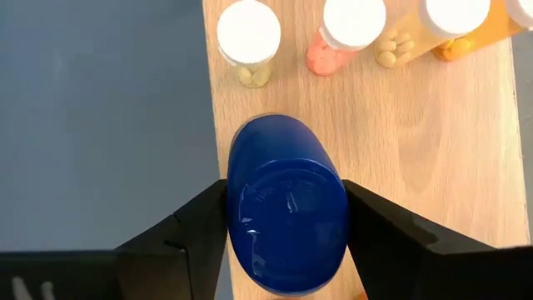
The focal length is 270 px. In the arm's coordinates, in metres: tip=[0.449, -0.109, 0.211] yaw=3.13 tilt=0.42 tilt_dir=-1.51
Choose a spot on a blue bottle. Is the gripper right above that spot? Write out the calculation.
Blue bottle: at (287, 202)
Spot straight below the gripper: (291, 195)
Gap right in the image: about -0.003 m
Gap up in the image: about 0.001 m
Image right, in the arm's axes = (cos(yaw), sin(yaw)) = (cos(3.13), sin(3.13)) = (-1.000, 0.012)
Image up, in the arm's axes = (-sin(yaw), cos(yaw)) = (-0.012, -1.000)
Move = gap right * image right + gap up * image up = -0.003 * (-1.000, 0.012) + 0.001 * (-0.012, -1.000) = (0.003, -0.001) m
New position = tip + move = (0.449, -0.109) + (0.003, -0.001) = (0.452, -0.110) m
Distance to move = sqrt(0.003^2 + (-0.001)^2) = 0.003 m
Lined up (within 0.02 m)? 0.003 < 0.02, so yes
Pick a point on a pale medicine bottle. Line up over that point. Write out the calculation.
Pale medicine bottle: at (441, 20)
Spot straight below the gripper: (291, 195)
Gap right in the image: about 0.063 m
Gap up in the image: about 0.073 m
Image right, in the arm's axes = (cos(yaw), sin(yaw)) = (cos(3.13), sin(3.13)) = (-1.000, 0.012)
Image up, in the arm's axes = (-sin(yaw), cos(yaw)) = (-0.012, -1.000)
Move = gap right * image right + gap up * image up = 0.063 * (-1.000, 0.012) + 0.073 * (-0.012, -1.000) = (-0.064, -0.072) m
New position = tip + move = (0.449, -0.109) + (-0.064, -0.072) = (0.385, -0.181) m
Distance to move = sqrt((-0.064)^2 + (-0.072)^2) = 0.096 m
Already lined up (within 0.02 m)? 0.096 >= 0.02, so no
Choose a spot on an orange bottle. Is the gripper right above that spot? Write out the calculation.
Orange bottle: at (351, 28)
Spot straight below the gripper: (291, 195)
Gap right in the image: about 0.024 m
Gap up in the image: about 0.069 m
Image right, in the arm's axes = (cos(yaw), sin(yaw)) = (cos(3.13), sin(3.13)) = (-1.000, 0.012)
Image up, in the arm's axes = (-sin(yaw), cos(yaw)) = (-0.012, -1.000)
Move = gap right * image right + gap up * image up = 0.024 * (-1.000, 0.012) + 0.069 * (-0.012, -1.000) = (-0.025, -0.069) m
New position = tip + move = (0.449, -0.109) + (-0.025, -0.069) = (0.424, -0.178) m
Distance to move = sqrt((-0.025)^2 + (-0.069)^2) = 0.073 m
Lined up (within 0.02 m)? 0.073 >= 0.02, so no
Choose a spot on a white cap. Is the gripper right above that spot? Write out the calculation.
White cap: at (248, 28)
Spot straight below the gripper: (291, 195)
Gap right in the image: about -0.018 m
Gap up in the image: about 0.069 m
Image right, in the arm's axes = (cos(yaw), sin(yaw)) = (cos(3.13), sin(3.13)) = (-1.000, 0.012)
Image up, in the arm's axes = (-sin(yaw), cos(yaw)) = (-0.012, -1.000)
Move = gap right * image right + gap up * image up = -0.018 * (-1.000, 0.012) + 0.069 * (-0.012, -1.000) = (0.017, -0.069) m
New position = tip + move = (0.449, -0.109) + (0.017, -0.069) = (0.466, -0.178) m
Distance to move = sqrt(0.017^2 + (-0.069)^2) = 0.071 m
Lined up (within 0.02 m)? 0.071 >= 0.02, so no
